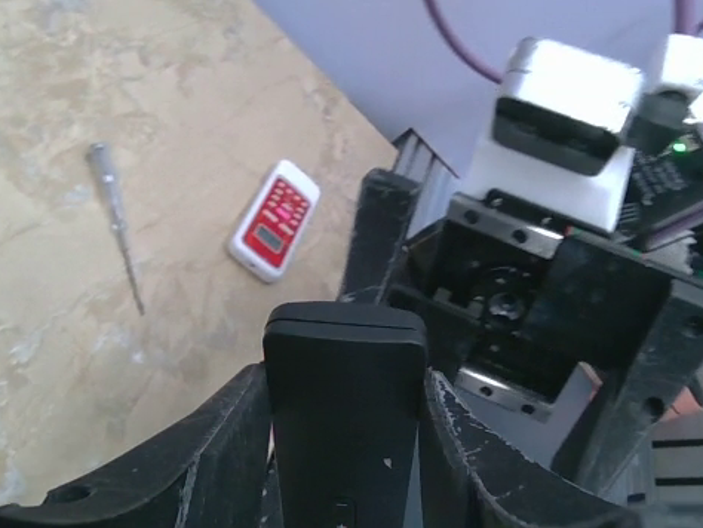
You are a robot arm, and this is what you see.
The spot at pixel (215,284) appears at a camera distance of 0.476 m.
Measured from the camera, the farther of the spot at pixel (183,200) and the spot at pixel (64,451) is the spot at pixel (183,200).
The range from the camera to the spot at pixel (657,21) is 0.611 m.
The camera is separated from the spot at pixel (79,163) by 0.442 m.
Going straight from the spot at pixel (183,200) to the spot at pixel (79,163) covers 0.083 m.
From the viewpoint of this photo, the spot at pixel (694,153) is 0.250 m away.
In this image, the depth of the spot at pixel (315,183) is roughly 0.617 m.
